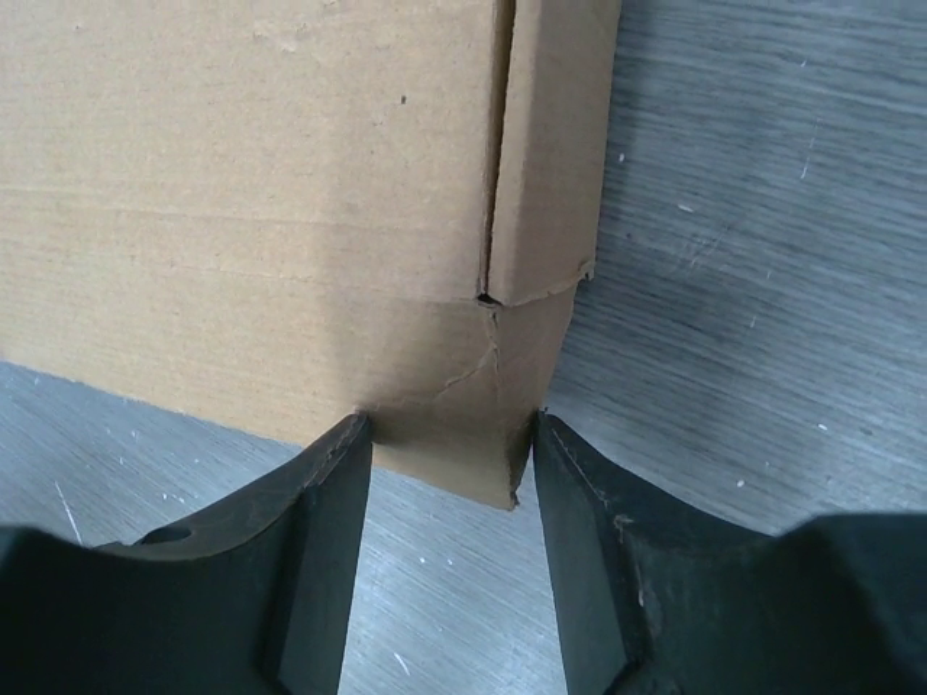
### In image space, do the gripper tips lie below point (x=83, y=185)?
yes

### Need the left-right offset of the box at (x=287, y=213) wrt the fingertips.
0.038 meters to the left

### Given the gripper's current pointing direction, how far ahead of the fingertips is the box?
0.029 meters

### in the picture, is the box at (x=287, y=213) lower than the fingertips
no

